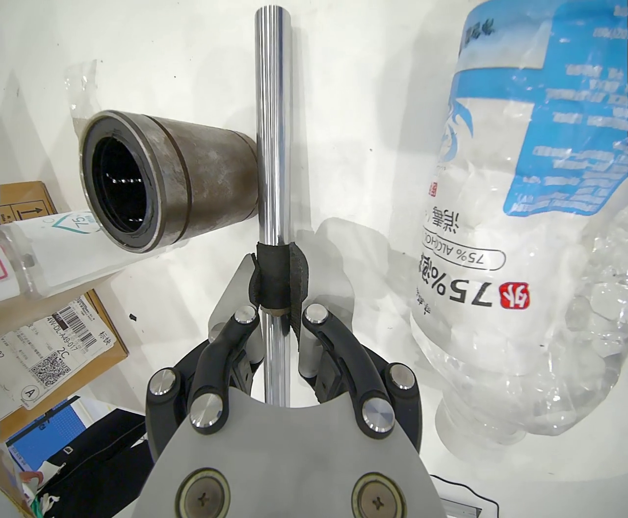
[request] For this photo, is the polished steel rod or the cardboard box at 29,194 closer to the camera? Reply in plain English.
[reply] That would be the polished steel rod.
[request] Teleop here, how wide is the dark metal bearing sleeve so I can set the jaws? Reply in plain English.
[reply] The dark metal bearing sleeve: about 4.9 cm.
